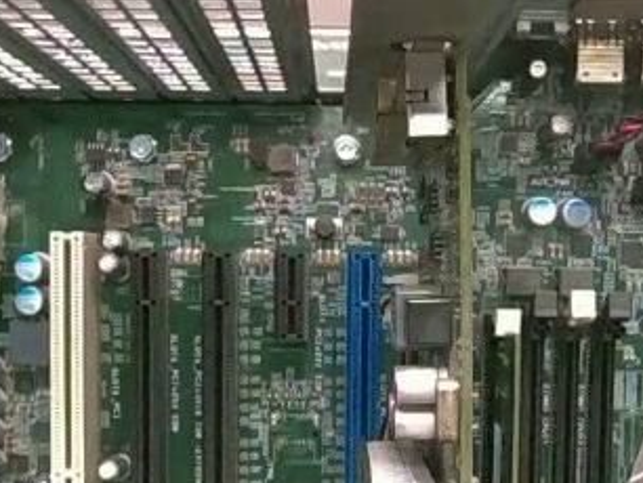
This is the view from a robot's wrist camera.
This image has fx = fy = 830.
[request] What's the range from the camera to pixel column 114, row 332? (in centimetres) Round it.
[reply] 24 cm
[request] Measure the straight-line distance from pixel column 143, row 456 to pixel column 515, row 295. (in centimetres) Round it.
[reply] 11 cm
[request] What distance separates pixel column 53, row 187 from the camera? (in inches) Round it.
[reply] 10 in
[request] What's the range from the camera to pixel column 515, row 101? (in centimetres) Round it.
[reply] 24 cm
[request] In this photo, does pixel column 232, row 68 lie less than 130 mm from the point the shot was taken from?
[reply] no
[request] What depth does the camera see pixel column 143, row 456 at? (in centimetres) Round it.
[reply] 23 cm
